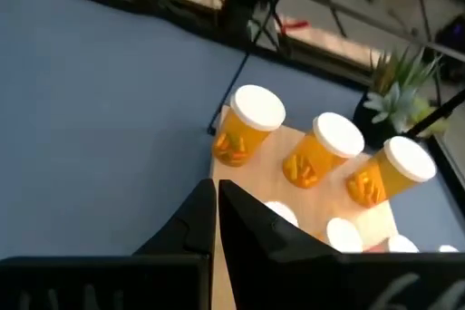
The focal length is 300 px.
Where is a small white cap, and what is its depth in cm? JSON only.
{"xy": [256, 105], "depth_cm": 23.5}
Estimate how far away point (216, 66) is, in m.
0.432
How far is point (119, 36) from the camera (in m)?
0.409
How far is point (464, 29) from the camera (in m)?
2.580
